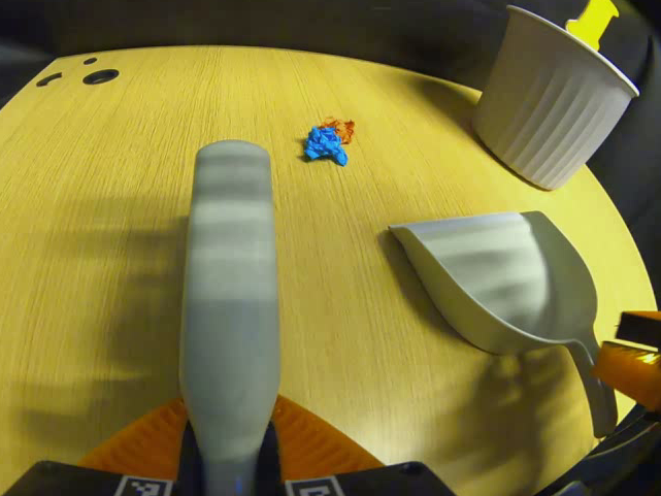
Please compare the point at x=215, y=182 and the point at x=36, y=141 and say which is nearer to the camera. the point at x=215, y=182
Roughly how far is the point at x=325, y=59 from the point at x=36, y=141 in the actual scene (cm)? approximately 45.6 centimeters
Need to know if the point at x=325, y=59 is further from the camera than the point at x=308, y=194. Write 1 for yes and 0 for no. 1
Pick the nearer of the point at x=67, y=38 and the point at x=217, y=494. the point at x=217, y=494
